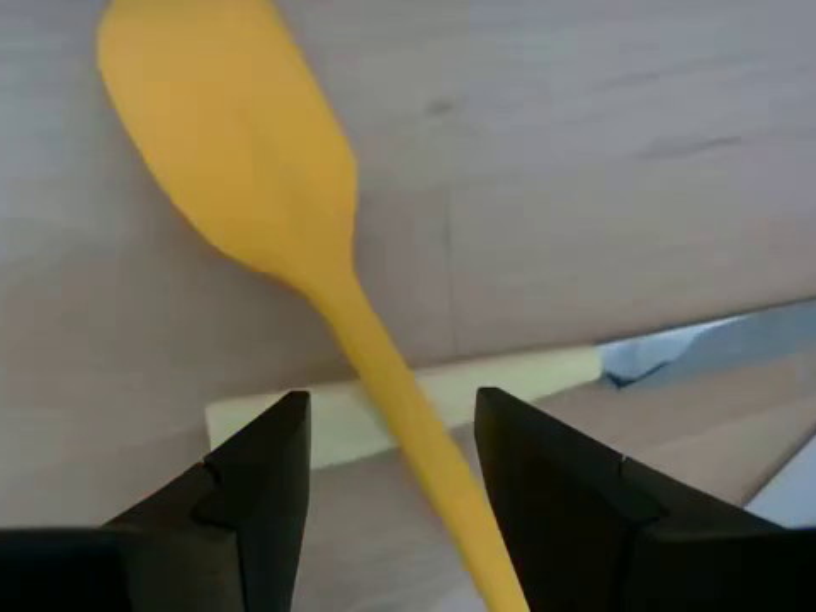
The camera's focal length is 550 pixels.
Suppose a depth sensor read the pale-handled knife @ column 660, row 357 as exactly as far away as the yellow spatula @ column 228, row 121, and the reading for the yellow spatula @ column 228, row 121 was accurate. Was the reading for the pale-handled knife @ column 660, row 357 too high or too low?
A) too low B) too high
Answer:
A
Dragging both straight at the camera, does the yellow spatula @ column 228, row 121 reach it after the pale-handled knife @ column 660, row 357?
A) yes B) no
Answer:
B
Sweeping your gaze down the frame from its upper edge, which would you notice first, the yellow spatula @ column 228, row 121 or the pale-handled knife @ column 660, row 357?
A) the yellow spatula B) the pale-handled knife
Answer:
A
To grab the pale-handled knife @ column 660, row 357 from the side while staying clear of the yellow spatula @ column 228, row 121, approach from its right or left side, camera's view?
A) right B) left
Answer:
A
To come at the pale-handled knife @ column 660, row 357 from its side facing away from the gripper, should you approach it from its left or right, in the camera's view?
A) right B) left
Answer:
A
